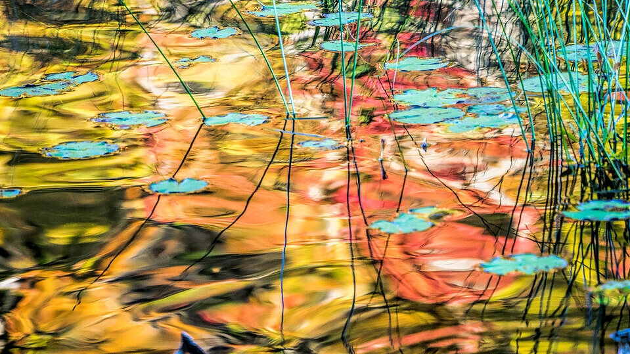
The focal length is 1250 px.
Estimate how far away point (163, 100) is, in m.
3.39
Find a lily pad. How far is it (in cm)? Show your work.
Position in the image: (523, 264)
Edges: (479, 266), (566, 261)
Apparent span = sqrt((566 - 479)^2 + (266 - 261)^2) = 87 px
Real span ≈ 18.0 cm
Distance from the camera = focal length * real span / apparent span = 1250 * 18.0 / 87 = 258.6 cm
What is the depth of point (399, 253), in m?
2.67
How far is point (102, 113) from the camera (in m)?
3.29
